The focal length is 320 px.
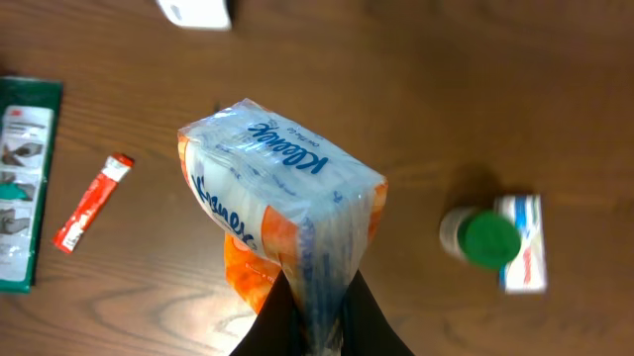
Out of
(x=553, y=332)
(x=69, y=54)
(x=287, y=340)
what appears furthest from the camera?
(x=69, y=54)

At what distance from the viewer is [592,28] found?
45.5 cm

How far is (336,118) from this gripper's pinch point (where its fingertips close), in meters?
0.382

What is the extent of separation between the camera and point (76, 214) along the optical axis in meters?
0.452

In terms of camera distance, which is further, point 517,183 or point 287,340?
point 517,183

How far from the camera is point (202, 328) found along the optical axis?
44.8 cm

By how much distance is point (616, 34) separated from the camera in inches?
17.87

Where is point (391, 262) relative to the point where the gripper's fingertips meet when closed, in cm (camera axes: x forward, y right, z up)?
(35.1, 10.8, -8.5)

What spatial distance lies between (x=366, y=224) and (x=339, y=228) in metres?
0.011

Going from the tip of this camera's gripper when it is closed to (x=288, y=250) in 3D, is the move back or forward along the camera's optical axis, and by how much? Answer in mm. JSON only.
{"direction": "back", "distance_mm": 26}

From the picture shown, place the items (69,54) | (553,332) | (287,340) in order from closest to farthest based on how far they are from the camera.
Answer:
(287,340), (553,332), (69,54)

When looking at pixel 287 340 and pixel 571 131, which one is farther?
pixel 571 131

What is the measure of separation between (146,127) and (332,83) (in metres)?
0.275

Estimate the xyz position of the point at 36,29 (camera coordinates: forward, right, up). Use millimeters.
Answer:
(472, -411, 219)

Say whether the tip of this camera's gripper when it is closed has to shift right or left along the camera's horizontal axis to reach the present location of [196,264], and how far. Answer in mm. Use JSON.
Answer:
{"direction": "left", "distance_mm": 165}

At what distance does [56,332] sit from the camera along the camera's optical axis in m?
0.451

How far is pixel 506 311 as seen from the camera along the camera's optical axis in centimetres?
44.0

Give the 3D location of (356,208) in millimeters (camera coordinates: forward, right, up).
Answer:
(74, 10, -7)

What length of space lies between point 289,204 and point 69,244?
20.40 inches

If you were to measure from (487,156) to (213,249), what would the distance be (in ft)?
1.338

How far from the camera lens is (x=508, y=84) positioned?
1.489 ft

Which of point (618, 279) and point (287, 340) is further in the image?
point (618, 279)

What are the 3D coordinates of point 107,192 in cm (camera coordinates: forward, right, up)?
(45.0, -29.1, -2.2)

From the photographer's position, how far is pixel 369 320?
0.063 metres

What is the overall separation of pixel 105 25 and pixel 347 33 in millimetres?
356

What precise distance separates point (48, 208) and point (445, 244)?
1.847 ft

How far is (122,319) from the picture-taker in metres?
0.450
